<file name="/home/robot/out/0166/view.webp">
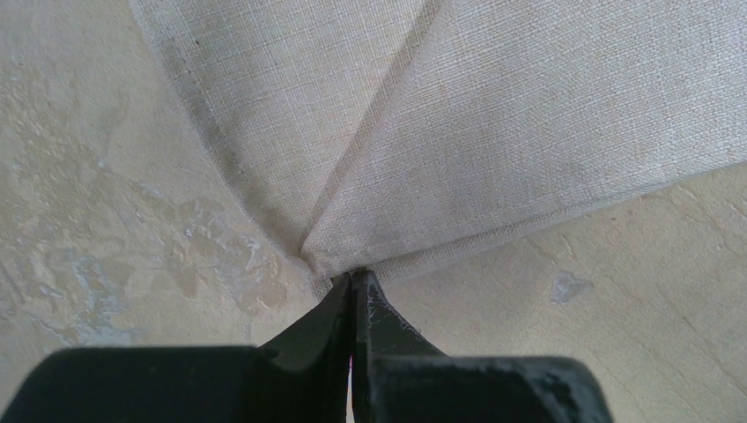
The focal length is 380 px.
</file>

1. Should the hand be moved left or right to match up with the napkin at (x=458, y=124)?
right
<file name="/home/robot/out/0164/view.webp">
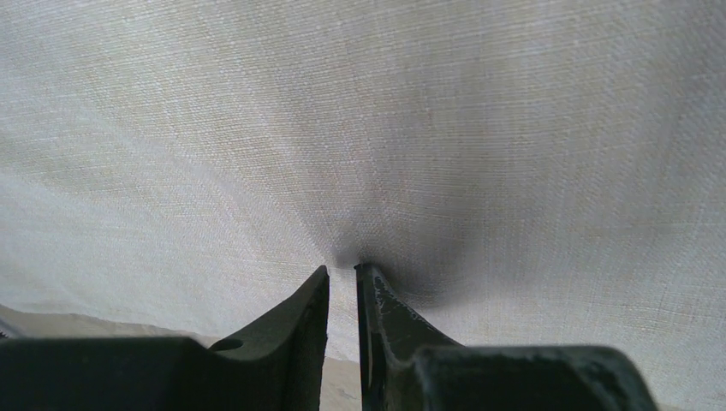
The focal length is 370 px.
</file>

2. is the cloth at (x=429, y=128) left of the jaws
no
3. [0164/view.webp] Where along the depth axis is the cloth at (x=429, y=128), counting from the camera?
approx. 10.6 cm
